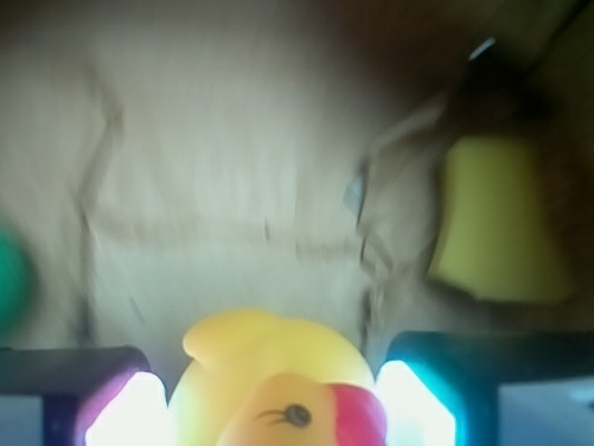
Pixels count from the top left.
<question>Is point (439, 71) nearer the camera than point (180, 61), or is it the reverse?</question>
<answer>Point (180, 61)</answer>
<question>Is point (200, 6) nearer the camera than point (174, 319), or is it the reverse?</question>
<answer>Point (174, 319)</answer>
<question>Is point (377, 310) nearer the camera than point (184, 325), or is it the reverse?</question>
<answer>Point (184, 325)</answer>
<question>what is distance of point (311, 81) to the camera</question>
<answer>6.2 inches</answer>
